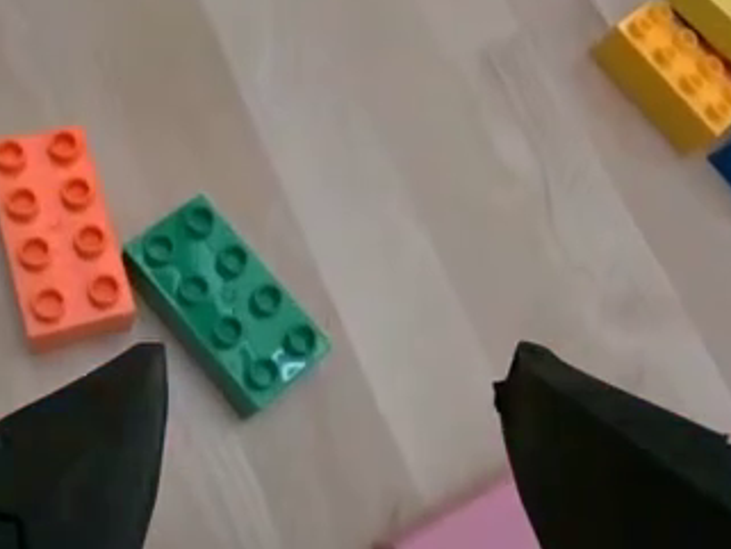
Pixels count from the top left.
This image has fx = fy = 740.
**Which would be the incorrect pick if the instruction was 'take the one on the right in this view', the pink brick at (463, 547) or the orange brick at (55, 235)? Answer in JSON.**
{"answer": "the orange brick"}

**Which side of the pink brick at (463, 547), left or right from the camera's view, is farther from the orange brick at (55, 235) for a hand to reach in? Answer in JSON.**
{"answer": "right"}

**With y pointing up, when moving the mouse from the orange brick at (55, 235) to the pink brick at (463, 547), is the vertical offset negative or positive? Answer in JSON.**
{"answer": "negative"}

**Sliding a ruler held flat across the picture from its bottom edge upward, which of the green brick at (224, 301) or the pink brick at (463, 547) does the ruler reach first? Answer in JSON.**
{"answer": "the pink brick"}

**If this photo were printed as a transparency, would the green brick at (224, 301) appear on the right or left when viewed face-down? Answer in JSON.**
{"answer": "right"}

